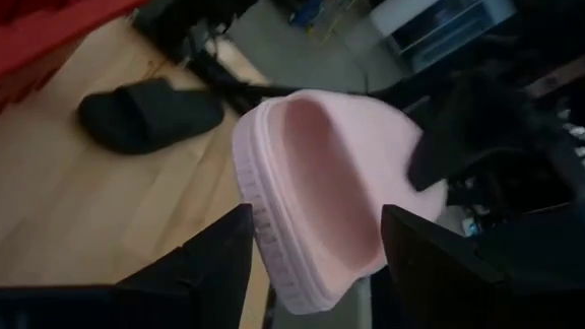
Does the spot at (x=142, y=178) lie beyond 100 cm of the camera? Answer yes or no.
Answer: No.
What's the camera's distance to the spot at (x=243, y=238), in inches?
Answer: 3.5 in.
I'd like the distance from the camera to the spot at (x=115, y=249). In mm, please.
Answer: 385 mm.
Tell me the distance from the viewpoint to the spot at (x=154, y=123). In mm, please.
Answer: 457 mm.
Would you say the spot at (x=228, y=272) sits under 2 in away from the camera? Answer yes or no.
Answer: No.
